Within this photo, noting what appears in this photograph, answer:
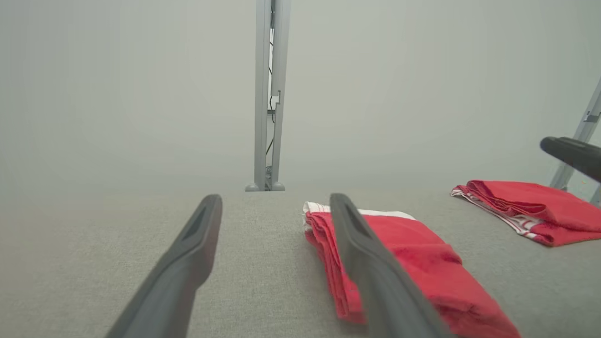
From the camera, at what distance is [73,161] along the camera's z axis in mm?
640

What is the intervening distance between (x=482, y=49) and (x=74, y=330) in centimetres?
97.8

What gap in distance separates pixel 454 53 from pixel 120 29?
81.0 centimetres

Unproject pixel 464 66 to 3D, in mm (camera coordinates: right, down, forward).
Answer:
(437, -274, 767)

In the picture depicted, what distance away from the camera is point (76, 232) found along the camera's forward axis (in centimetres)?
31.1

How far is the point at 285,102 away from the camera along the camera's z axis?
0.72 m

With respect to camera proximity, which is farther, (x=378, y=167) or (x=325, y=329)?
(x=378, y=167)

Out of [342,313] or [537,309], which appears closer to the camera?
[342,313]

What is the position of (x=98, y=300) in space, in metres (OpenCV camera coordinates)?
(-0.183, 0.119, 0.222)

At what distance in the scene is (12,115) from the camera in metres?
0.56

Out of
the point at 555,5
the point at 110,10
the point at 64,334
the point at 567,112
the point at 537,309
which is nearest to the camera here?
the point at 64,334

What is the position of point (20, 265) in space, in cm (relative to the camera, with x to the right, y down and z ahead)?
(-29.7, 10.2, 25.0)

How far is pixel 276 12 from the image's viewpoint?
63.8 centimetres

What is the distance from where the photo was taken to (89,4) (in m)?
0.53

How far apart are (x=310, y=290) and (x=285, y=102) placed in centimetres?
54.6

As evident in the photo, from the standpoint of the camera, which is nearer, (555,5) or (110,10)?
(110,10)

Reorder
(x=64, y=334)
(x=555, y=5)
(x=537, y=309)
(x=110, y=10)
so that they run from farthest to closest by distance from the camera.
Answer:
(x=555, y=5), (x=110, y=10), (x=537, y=309), (x=64, y=334)

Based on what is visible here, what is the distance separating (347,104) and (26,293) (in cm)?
71.2

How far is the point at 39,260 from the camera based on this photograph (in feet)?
0.85

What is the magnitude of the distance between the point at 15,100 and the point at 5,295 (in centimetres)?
57.8

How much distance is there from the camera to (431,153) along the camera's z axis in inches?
33.74

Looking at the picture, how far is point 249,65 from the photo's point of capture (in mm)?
654

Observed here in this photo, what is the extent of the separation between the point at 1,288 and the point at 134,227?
137 millimetres
